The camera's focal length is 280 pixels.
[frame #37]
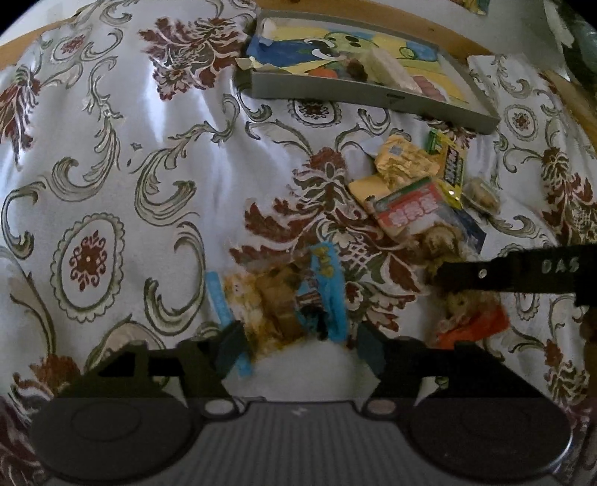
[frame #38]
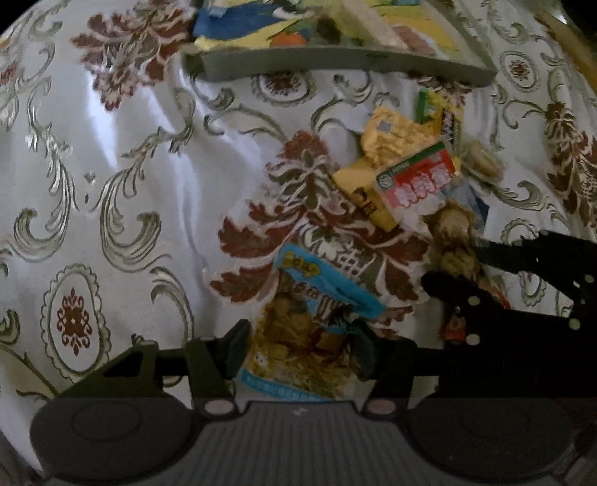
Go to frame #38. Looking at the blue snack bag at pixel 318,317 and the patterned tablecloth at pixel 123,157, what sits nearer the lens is the blue snack bag.
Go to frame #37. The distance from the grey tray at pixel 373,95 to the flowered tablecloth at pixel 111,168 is 10.7 in.
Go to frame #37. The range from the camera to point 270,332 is 5.7 in.
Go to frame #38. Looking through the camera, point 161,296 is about 5.8 in away.
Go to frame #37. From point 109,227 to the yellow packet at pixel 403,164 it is 10.1 in.
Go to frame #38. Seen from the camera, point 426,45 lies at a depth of 9.0 in.
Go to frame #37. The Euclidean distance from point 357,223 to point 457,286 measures 4.3 in.
